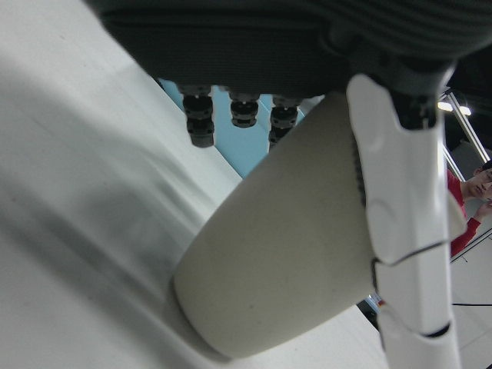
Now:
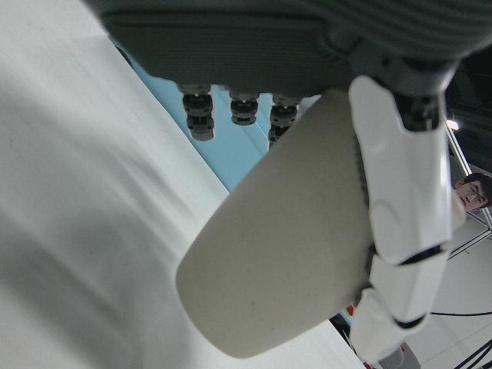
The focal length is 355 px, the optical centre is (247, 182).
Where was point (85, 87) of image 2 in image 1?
[137, 117]
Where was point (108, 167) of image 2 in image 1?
[172, 194]
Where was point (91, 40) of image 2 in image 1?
[128, 69]
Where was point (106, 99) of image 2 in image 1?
[154, 126]
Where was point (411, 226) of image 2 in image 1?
moved
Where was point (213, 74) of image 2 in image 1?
on the gripper
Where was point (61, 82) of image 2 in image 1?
[119, 117]
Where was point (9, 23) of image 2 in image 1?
[71, 67]
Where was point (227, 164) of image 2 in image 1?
hidden
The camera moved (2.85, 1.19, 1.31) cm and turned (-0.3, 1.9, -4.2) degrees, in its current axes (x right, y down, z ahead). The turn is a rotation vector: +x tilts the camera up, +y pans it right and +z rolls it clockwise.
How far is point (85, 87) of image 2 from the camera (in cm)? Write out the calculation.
In image 1: (137, 117)
Lens distortion: small
With the camera's turn undone = (137, 117) rotated by (0.3, -1.9, 4.2) degrees = (129, 106)
Disparity in x = 129 - 85 = 44 px
Pixels from centre = 129 - 247 = -118 px
Depth = (focal length * move right - pixels from centre * move ahead) / disparity = (355 * 2.85 - (-118) * 1.31) / 44 = (1011.75 - (-154.58)) / 44 = 1166.33 / 44 = 26.5 cm
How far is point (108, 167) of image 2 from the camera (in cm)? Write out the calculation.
In image 1: (172, 194)
Lens distortion: small
With the camera's turn undone = (172, 194) rotated by (0.3, -1.9, 4.2) degrees = (159, 186)
Disparity in x = 159 - 108 = 51 px
Pixels from centre = 159 - 247 = -88 px
Depth = (focal length * move right - pixels from centre * move ahead) / disparity = (355 * 2.85 - (-88) * 1.31) / 51 = (1011.75 - (-115.28)) / 51 = 1127.03 / 51 = 22.1 cm
